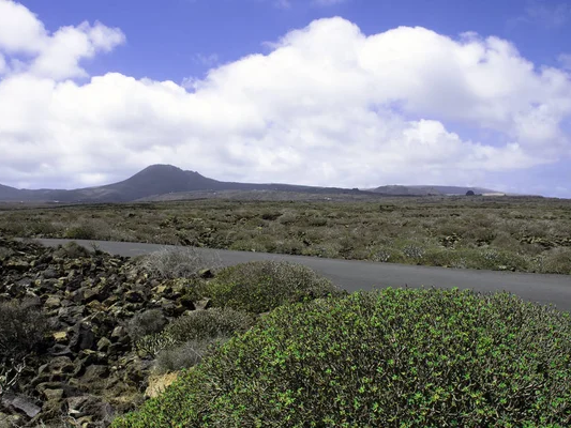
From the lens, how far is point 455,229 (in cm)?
2396

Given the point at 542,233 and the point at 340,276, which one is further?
the point at 542,233

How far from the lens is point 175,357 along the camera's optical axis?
5440 millimetres

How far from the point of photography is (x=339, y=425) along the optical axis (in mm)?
2436

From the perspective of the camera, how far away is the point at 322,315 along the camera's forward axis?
3.49m

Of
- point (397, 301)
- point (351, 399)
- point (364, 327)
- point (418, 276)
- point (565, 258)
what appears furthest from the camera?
point (565, 258)

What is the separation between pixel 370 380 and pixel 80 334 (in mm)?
5606

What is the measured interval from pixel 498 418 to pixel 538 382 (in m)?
0.35

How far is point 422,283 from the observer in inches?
401

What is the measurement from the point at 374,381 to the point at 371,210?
4492cm

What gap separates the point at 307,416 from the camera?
2.53 metres

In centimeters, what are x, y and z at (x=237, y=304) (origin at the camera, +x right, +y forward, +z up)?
(-84, 762, -158)

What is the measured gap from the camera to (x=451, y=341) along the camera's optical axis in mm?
2799

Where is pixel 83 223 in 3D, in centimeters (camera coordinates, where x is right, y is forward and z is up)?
(-1232, 2650, -56)

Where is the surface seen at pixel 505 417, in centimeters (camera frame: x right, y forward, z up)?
(113, 224, -105)

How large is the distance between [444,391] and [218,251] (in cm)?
1484

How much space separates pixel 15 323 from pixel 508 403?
22.0ft

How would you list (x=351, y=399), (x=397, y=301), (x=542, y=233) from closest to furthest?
1. (x=351, y=399)
2. (x=397, y=301)
3. (x=542, y=233)

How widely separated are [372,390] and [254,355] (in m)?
1.12

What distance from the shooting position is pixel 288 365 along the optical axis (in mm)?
2857

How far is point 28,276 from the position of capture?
35.8ft

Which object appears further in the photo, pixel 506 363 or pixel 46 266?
pixel 46 266

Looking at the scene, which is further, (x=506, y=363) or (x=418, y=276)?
(x=418, y=276)
